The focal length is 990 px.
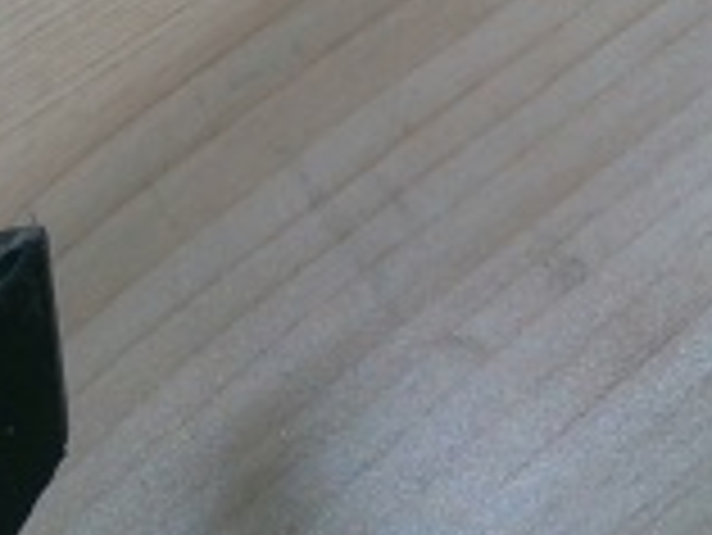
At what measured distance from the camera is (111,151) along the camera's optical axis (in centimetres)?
15.2

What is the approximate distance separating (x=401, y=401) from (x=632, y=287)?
33 mm

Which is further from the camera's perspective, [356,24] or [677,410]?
[356,24]

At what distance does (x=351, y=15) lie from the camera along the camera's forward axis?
15.1cm

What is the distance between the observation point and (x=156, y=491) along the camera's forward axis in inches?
5.16

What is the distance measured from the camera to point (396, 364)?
5.11 inches

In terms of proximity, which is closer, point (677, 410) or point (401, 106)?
point (677, 410)

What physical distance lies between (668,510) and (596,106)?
2.18 inches

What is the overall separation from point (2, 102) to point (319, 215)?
0.194 feet

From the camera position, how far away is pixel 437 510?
0.400ft

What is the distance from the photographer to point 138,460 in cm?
13.3

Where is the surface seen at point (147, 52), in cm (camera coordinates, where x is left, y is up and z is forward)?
(3.3, 3.5, 15.7)

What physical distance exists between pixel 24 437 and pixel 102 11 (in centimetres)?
9.5

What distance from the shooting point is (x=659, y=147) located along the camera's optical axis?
5.22 inches

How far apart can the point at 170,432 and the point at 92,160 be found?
4.5 cm

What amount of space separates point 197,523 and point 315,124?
5.8 centimetres

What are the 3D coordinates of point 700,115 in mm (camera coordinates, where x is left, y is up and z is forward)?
(-48, 21, 133)

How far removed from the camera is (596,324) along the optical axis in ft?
0.41

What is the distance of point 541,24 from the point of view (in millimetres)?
143

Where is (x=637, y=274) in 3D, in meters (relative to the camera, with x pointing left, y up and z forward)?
(-0.037, -0.001, 0.127)
